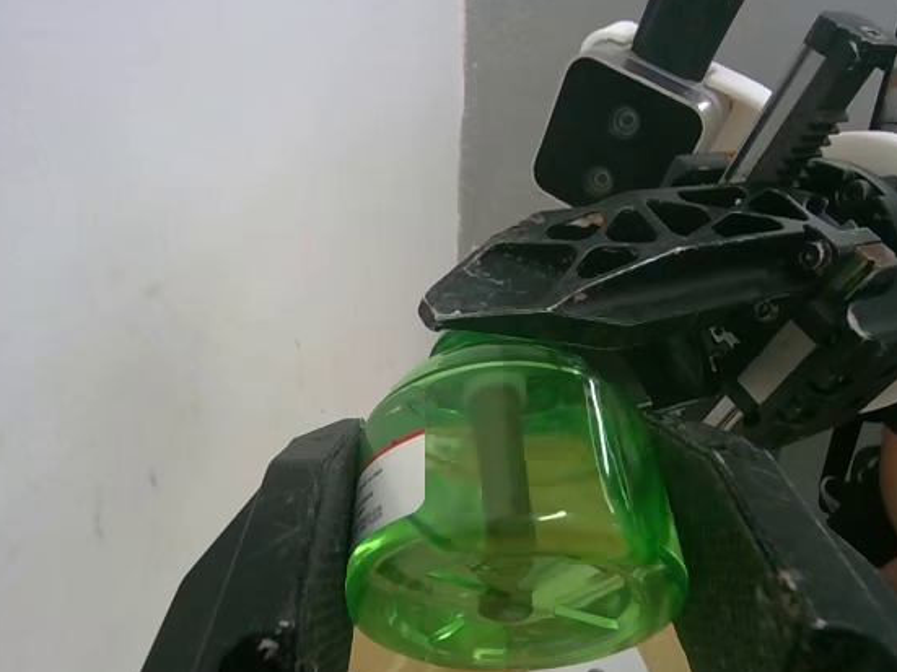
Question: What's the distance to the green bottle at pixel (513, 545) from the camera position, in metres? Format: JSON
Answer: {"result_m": 0.070}

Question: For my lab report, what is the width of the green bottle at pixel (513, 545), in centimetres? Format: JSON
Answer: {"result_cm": 3.9}

